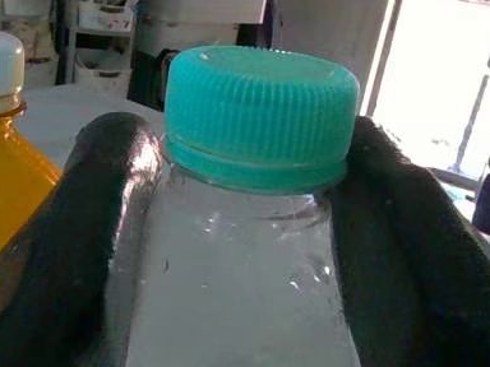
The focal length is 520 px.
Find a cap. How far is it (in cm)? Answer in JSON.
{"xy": [263, 115], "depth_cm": 7.0}
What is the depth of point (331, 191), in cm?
8.5
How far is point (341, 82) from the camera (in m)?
0.07
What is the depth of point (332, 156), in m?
0.07
